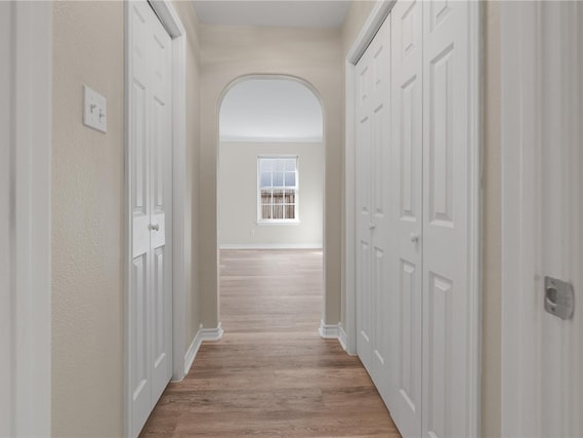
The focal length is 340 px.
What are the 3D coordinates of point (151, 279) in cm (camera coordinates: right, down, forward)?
(-70, 30, 165)

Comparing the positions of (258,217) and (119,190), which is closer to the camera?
(119,190)

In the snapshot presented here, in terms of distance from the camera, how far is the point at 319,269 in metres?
5.69

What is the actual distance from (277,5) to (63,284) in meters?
2.33

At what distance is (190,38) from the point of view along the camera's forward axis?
224 cm

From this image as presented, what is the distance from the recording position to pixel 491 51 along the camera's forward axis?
0.95 m

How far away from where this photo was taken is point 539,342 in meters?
0.52

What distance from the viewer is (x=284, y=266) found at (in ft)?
19.7

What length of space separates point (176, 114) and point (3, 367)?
1.67 meters

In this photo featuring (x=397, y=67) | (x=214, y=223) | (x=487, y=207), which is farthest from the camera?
(x=214, y=223)

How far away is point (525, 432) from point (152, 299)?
1548 mm

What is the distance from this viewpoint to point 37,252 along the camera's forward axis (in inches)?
26.2

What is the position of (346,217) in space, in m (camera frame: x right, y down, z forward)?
(0.40, -0.01, 2.47)

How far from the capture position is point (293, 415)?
1.70m

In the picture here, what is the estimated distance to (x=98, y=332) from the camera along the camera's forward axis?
1103 millimetres

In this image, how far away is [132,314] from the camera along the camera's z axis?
137cm

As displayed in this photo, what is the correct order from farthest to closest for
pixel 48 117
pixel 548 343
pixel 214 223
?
pixel 214 223, pixel 48 117, pixel 548 343

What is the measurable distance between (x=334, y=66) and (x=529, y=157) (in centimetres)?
245

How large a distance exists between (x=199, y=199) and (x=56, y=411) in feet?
6.05

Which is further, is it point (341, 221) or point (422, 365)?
point (341, 221)

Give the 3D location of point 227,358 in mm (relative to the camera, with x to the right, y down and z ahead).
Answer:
(-443, 967, 2325)

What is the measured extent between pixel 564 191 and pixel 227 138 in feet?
26.6
